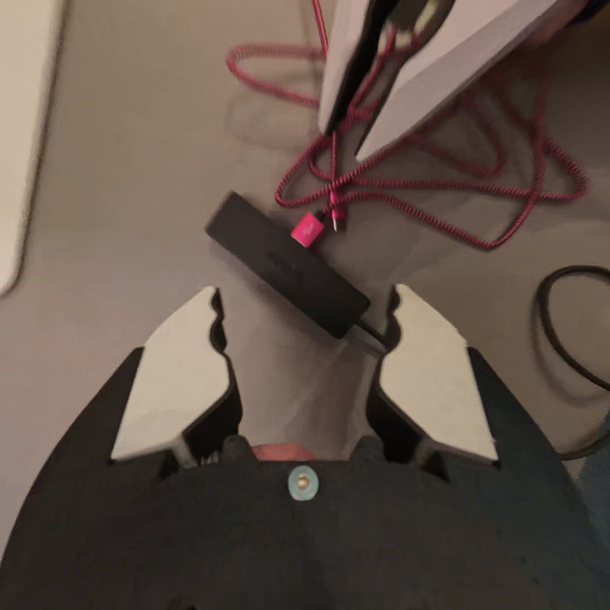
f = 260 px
camera to the black USB hub at (284, 264) distance pls
Answer:
15.4 centimeters
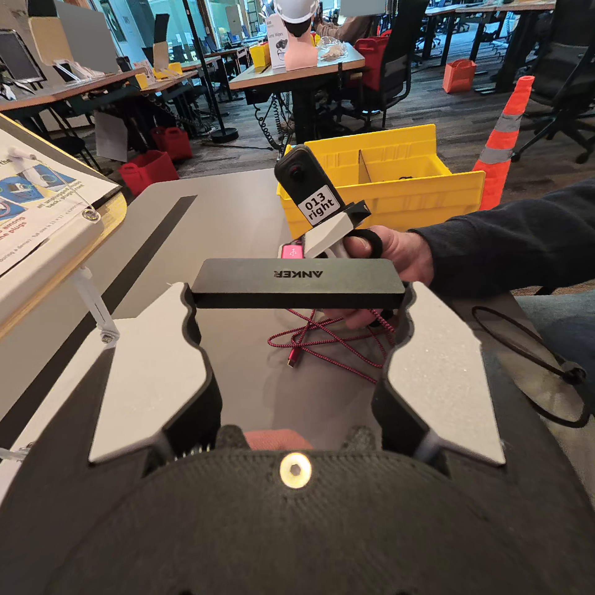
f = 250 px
camera to the grey table at (225, 219) distance pls
Answer:
54.5 centimeters
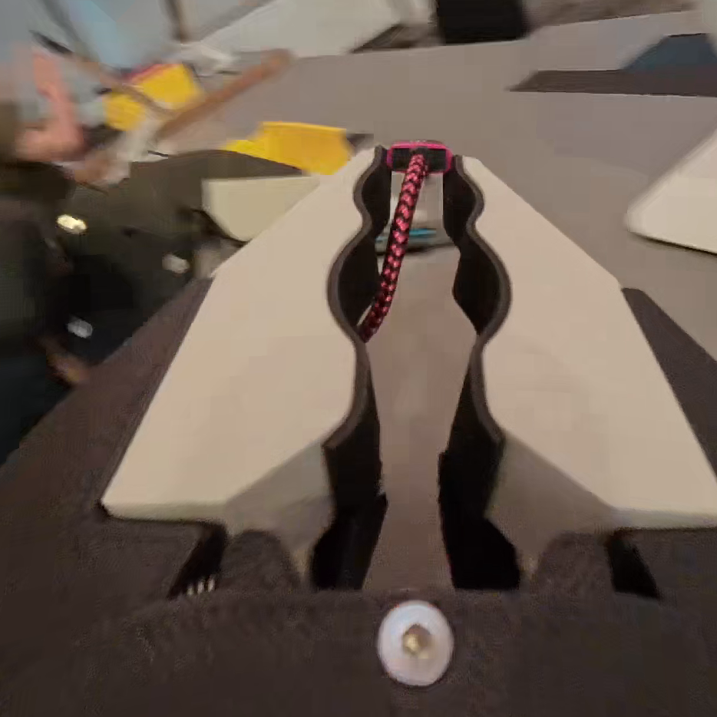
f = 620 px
camera to the pink USB plug at (417, 156) distance pls
Answer:
13.0 centimeters
